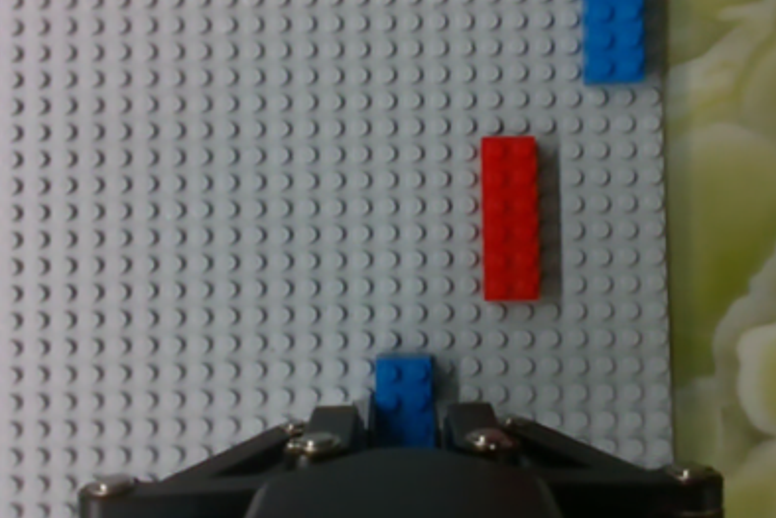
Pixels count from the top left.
If a box is put right beside the grey studded baseplate on its left-hand side in the picture, is it horizontally closer to the small red plastic Lego brick near column 509, row 152 than the grey studded baseplate is?
no
If a line-scan sensor read this frame column by column starting from the left edge, which would it capture first, the small red plastic Lego brick near column 509, row 152 or the grey studded baseplate?
the grey studded baseplate
